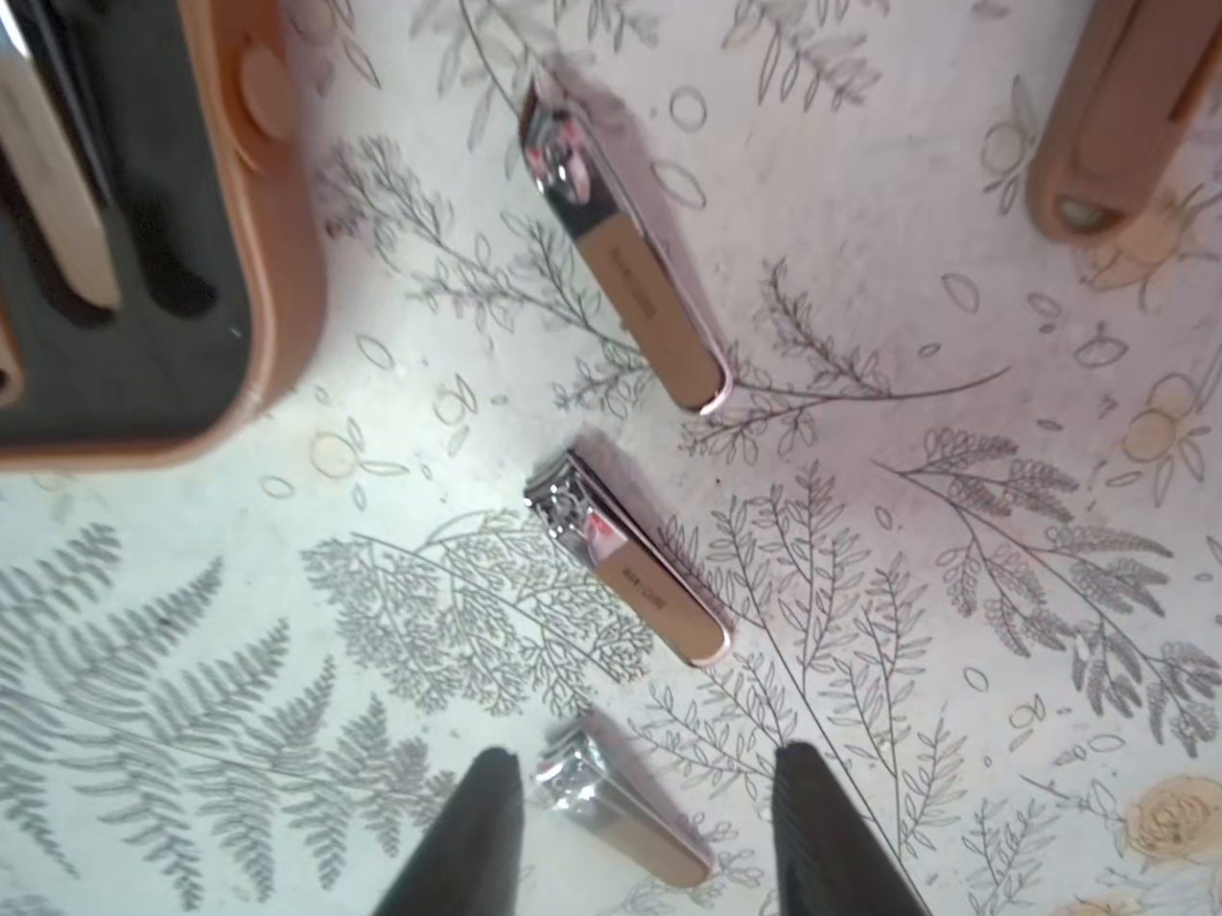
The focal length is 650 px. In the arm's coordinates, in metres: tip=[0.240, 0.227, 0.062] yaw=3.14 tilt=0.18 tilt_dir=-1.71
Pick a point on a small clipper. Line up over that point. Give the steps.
Small clipper: pixel (592, 528)
Going straight down, the gripper lands at: (641, 624)
Gap right in the picture ~ -0.010 m
Gap up in the picture ~ 0.023 m
Picture right, in the arm's axes = (cos(yaw), sin(yaw)) = (cos(3.14), sin(3.14)) = (-1.000, 0.002)
Picture up, in the arm's axes = (-sin(yaw), cos(yaw)) = (-0.002, -1.000)
Move = gap right * picture right + gap up * picture up = -0.010 * (-1.000, 0.002) + 0.023 * (-0.002, -1.000) = (0.010, -0.023) m
New position = tip + move = (0.240, 0.227) + (0.010, -0.023) = (0.250, 0.204) m
Distance to move = sqrt(0.010**2 + (-0.023)**2) = 0.025 m
Lined up already (within 0.02 m)? 0.025 >= 0.02, so no
